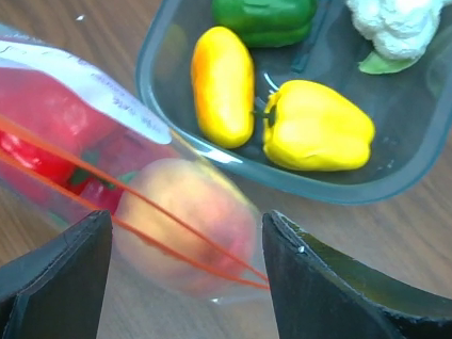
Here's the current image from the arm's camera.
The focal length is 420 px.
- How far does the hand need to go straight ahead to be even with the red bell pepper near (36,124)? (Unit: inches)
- The along-axis distance from the fingertips to the red bell pepper near (36,124) works out to 1.4in.
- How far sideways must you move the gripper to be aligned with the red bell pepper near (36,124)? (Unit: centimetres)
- To line the gripper up with the red bell pepper near (36,124), it needs to move 5.8cm left.
